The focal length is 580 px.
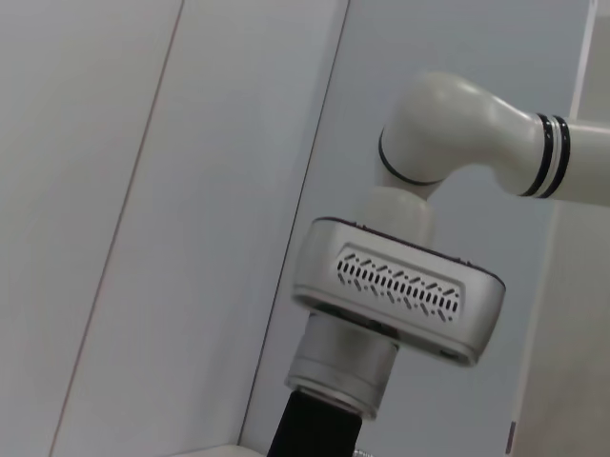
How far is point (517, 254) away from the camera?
85.1 centimetres

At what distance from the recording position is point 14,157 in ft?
1.65

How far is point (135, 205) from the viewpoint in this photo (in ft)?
2.17

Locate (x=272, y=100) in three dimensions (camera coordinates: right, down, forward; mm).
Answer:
(-40, -199, 885)

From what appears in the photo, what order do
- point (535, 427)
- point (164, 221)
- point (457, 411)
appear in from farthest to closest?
point (535, 427), point (457, 411), point (164, 221)

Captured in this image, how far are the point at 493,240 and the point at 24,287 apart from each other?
0.64 metres

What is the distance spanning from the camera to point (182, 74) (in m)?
0.70

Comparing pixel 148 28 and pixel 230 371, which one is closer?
pixel 148 28

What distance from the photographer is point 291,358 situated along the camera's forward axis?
37.11 inches

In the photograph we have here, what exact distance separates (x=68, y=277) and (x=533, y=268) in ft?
2.04

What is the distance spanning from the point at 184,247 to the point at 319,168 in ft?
1.12

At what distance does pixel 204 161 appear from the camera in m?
0.76

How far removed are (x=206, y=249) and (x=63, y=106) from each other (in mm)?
302

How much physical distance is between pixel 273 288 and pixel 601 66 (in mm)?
1320

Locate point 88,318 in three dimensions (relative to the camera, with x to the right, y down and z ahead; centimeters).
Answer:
(-21.7, 9.0, 60.3)

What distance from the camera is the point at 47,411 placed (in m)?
0.58

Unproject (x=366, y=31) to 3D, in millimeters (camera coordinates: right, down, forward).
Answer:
(116, -341, 997)

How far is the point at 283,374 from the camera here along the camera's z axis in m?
0.94

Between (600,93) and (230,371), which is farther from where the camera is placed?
(600,93)

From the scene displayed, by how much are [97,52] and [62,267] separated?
215 millimetres

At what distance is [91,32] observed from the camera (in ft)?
1.87

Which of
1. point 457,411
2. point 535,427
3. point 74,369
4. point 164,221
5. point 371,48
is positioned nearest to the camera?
point 74,369

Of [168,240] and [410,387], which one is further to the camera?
[410,387]
